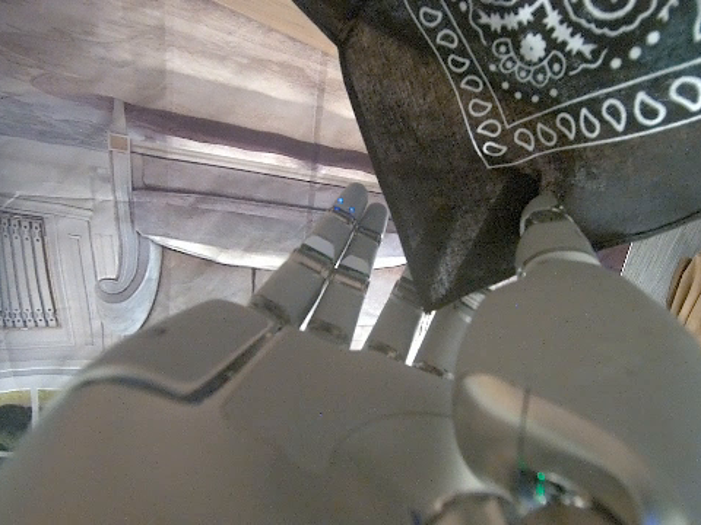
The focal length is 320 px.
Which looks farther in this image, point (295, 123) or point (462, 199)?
point (295, 123)

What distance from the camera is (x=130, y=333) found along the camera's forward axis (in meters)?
0.681

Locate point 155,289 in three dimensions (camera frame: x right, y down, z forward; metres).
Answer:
(-0.355, 0.048, 0.668)

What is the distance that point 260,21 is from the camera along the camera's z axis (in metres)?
0.564

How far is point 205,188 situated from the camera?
0.633m

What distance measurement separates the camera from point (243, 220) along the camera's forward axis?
66.1cm

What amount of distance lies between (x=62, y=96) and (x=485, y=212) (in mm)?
679

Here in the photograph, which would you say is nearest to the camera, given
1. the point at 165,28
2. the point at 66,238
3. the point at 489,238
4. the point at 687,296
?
the point at 489,238

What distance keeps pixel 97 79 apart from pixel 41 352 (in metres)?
0.449

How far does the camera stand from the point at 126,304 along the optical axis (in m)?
0.666

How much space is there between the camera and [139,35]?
552 mm

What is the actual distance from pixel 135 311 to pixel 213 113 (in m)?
0.368

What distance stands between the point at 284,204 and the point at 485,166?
0.581 m

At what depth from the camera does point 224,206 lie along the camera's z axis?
0.648 meters

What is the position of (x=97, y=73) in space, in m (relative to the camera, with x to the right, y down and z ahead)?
(-0.370, -0.259, 0.558)

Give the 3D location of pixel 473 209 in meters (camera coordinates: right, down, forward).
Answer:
(0.048, -0.019, 0.121)

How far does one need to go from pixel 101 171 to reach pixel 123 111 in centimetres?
9.5

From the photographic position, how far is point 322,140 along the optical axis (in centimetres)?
65.5

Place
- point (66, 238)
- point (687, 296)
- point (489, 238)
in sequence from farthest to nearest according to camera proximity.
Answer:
point (687, 296) → point (66, 238) → point (489, 238)

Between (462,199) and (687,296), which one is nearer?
(462,199)

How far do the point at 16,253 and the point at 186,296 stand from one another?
0.788 feet

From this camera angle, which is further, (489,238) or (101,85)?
(101,85)

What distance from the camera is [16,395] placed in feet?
2.234
